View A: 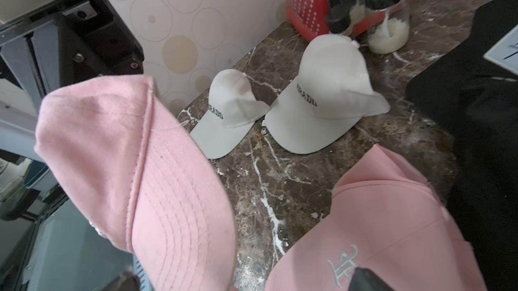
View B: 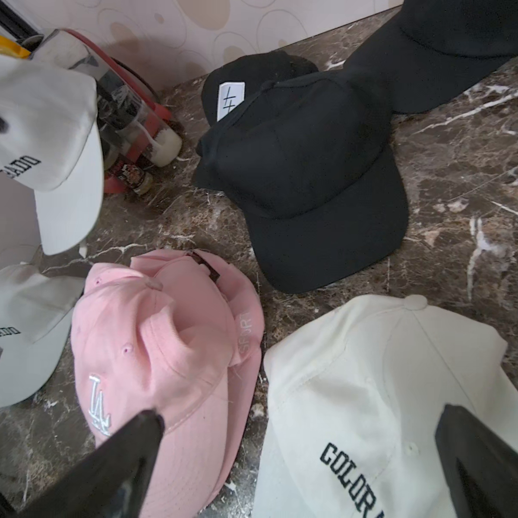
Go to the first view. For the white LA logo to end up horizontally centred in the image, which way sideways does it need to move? left
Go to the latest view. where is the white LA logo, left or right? left
